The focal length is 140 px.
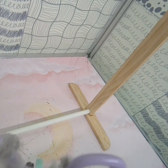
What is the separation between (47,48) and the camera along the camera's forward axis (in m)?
0.57

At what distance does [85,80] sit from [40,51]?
21.9 centimetres

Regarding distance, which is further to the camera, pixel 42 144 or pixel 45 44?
pixel 45 44

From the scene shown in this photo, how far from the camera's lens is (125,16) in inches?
25.84

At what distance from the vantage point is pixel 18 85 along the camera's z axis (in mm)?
387

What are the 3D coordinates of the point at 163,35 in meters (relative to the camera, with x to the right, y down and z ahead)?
(0.120, -0.072, 0.268)

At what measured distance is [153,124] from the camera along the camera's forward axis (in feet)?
2.04

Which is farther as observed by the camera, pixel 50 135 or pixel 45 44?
pixel 45 44

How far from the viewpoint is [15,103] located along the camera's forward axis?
1.141 ft

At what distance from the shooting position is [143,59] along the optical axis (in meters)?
0.30

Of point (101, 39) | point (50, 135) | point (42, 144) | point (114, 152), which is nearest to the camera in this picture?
point (42, 144)

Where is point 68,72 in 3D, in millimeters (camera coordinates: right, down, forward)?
(-65, -44, 561)

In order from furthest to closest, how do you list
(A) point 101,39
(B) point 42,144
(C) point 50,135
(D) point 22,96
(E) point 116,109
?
(A) point 101,39 → (E) point 116,109 → (D) point 22,96 → (C) point 50,135 → (B) point 42,144

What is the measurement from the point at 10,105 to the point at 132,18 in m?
0.57

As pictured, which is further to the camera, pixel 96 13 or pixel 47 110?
pixel 96 13

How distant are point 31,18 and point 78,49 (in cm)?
31.3

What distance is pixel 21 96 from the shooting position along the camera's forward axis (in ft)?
1.22

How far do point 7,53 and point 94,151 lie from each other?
41.6 centimetres

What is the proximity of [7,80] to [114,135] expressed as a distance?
372 mm

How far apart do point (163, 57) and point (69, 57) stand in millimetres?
344

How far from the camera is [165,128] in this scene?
1.952 feet

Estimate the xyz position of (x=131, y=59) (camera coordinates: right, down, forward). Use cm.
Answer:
(8.9, -4.5, 31.6)

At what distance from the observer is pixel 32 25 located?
447mm
